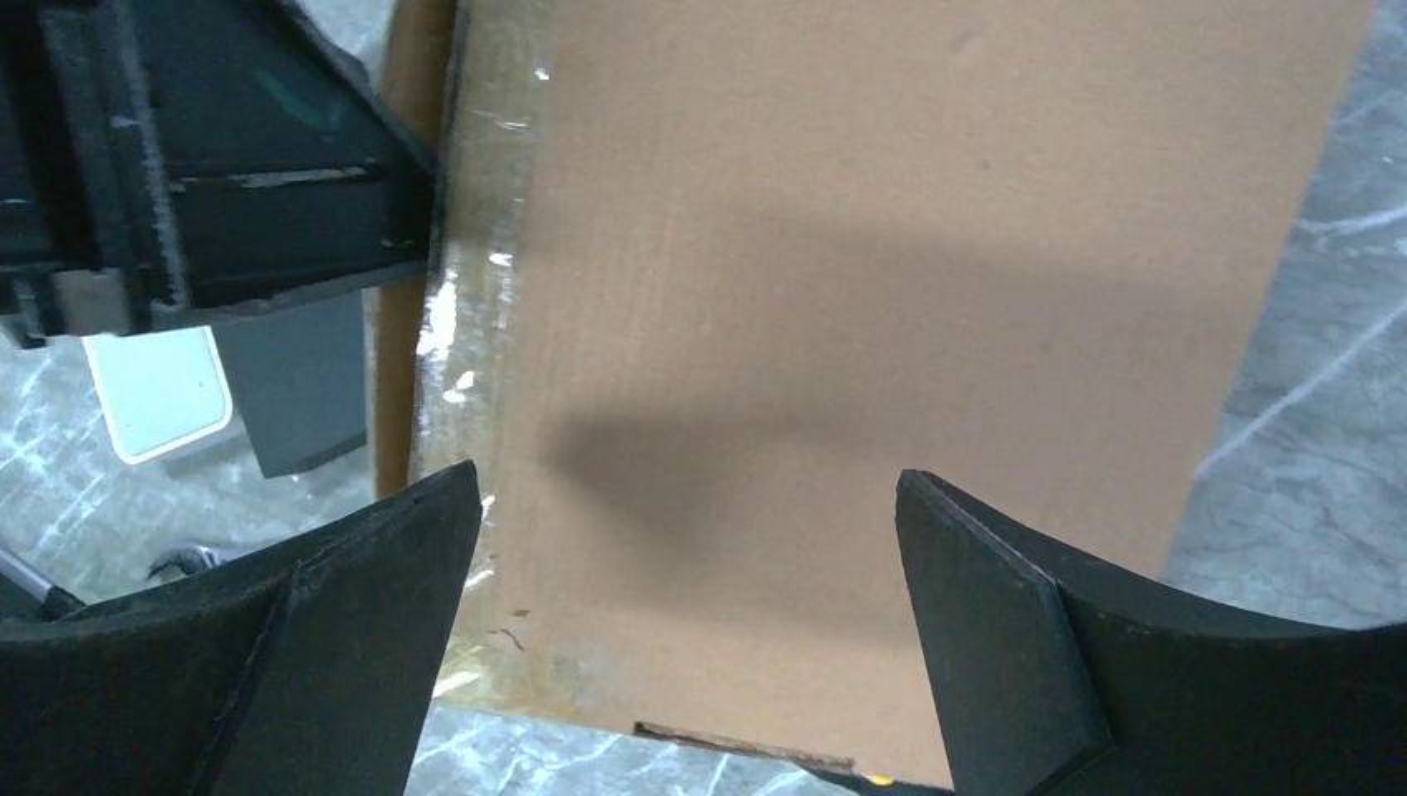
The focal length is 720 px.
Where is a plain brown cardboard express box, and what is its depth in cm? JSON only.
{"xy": [911, 219], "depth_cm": 16.2}
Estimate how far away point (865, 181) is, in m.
0.160
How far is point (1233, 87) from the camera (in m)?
0.158
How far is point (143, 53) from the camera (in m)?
0.117
